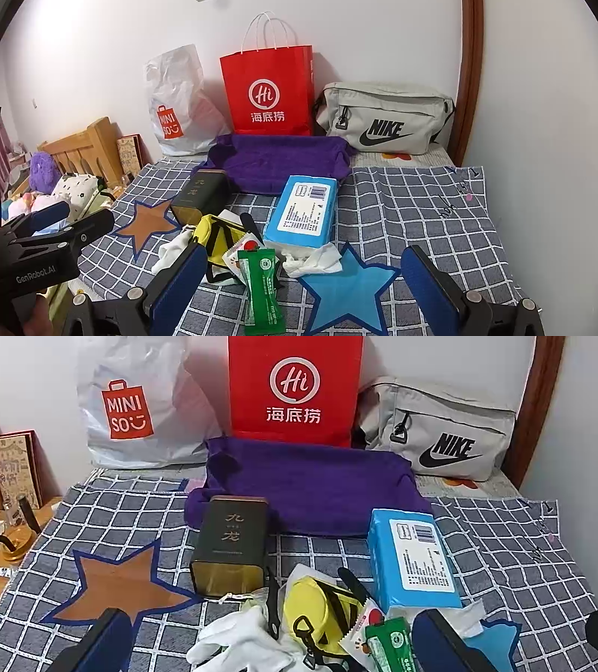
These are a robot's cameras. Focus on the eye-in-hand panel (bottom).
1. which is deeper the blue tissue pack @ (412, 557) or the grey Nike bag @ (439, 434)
Looks like the grey Nike bag.
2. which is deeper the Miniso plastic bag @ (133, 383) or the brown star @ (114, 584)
Looks like the Miniso plastic bag.
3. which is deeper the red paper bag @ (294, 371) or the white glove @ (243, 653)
Looks like the red paper bag.
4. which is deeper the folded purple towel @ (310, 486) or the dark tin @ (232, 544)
Looks like the folded purple towel.
